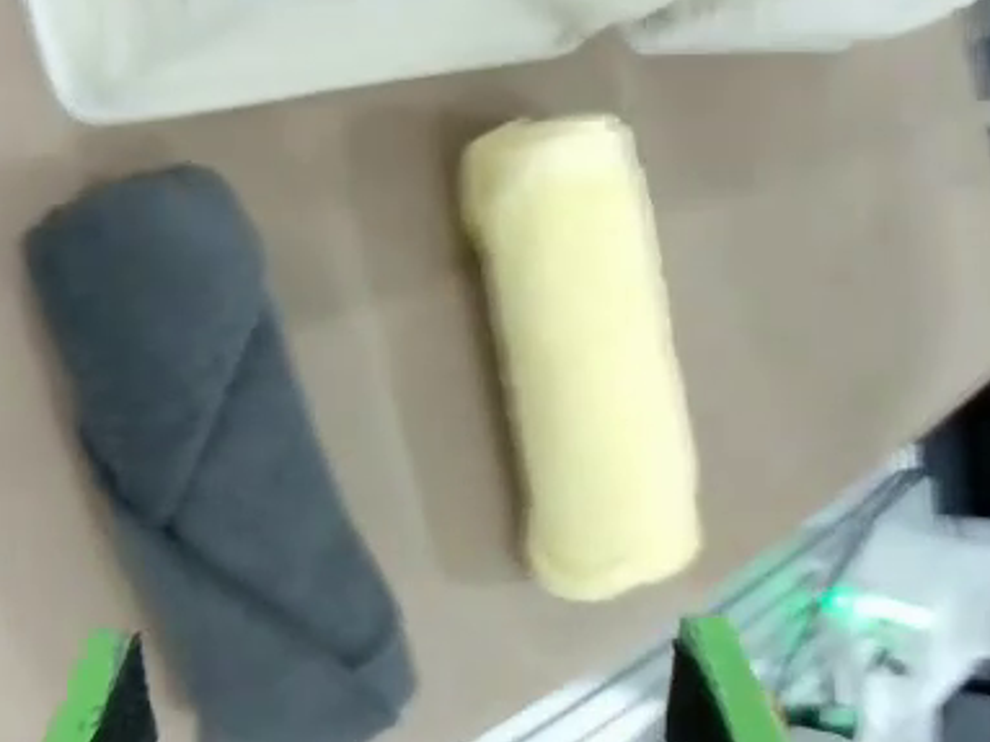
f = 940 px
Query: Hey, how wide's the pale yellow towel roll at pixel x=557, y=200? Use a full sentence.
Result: The estimated width of the pale yellow towel roll at pixel x=557, y=200 is 7.6 centimeters.
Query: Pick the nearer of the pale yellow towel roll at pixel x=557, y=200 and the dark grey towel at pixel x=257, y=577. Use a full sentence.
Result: Weighing the pale yellow towel roll at pixel x=557, y=200 against the dark grey towel at pixel x=257, y=577 for camera distance, the nearer is the dark grey towel.
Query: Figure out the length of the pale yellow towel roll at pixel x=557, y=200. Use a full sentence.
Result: From one end to the other, the pale yellow towel roll at pixel x=557, y=200 is roughly 20.5 centimeters.
